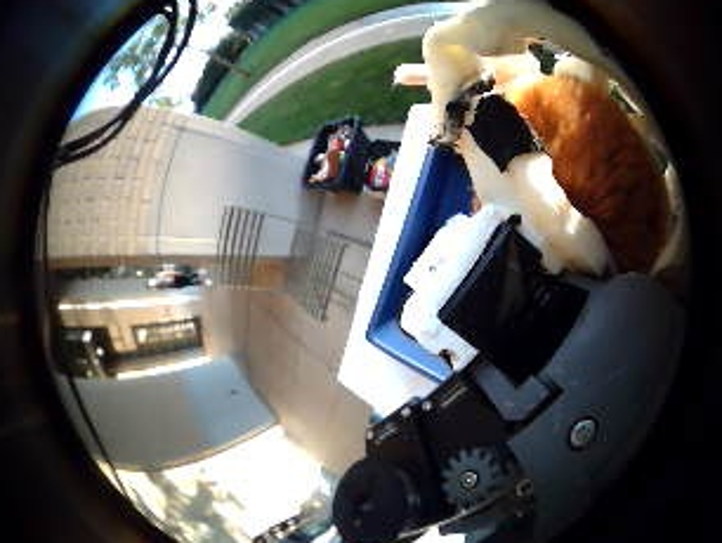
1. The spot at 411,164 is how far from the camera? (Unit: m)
0.321
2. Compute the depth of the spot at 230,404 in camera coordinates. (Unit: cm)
223.1
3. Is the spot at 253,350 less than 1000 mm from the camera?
no
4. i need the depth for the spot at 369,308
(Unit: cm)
38.3
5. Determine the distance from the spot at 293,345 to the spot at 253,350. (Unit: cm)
122.2
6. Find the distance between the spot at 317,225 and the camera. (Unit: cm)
152.7
